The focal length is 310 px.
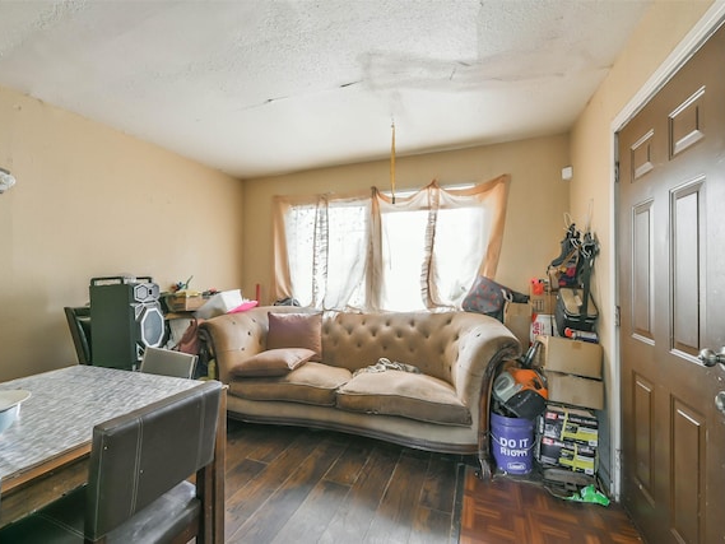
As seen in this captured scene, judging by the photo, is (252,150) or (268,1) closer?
(268,1)

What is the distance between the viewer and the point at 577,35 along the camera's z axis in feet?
5.31

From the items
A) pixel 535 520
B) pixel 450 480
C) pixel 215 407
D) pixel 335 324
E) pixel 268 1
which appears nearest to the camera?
pixel 215 407

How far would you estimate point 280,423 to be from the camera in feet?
7.66

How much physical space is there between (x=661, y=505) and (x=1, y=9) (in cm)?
364

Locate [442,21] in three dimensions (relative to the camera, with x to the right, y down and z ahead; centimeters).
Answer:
(38, -120, 150)

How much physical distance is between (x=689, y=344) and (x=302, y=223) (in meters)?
3.16

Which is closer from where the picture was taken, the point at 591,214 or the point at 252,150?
the point at 591,214

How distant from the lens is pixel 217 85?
6.47ft

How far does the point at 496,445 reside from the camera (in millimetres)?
2001

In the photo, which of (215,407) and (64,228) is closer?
(215,407)

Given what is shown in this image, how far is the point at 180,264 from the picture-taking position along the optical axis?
3093 mm

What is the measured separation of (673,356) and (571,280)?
1042 mm

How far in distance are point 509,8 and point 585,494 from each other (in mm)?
2512

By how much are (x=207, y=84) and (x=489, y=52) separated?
5.66ft

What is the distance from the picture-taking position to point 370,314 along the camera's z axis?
3008 mm

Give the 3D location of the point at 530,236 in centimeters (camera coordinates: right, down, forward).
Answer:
(149, -32, 283)

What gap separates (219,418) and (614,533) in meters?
1.93

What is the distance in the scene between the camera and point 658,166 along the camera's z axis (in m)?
1.39

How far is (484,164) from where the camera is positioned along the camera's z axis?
298cm

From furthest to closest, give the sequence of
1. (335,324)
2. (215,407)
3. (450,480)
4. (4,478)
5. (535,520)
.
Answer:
(335,324)
(450,480)
(535,520)
(215,407)
(4,478)

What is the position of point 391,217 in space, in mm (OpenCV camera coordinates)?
(289, -568, 3207)

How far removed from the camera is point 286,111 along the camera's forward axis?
230cm
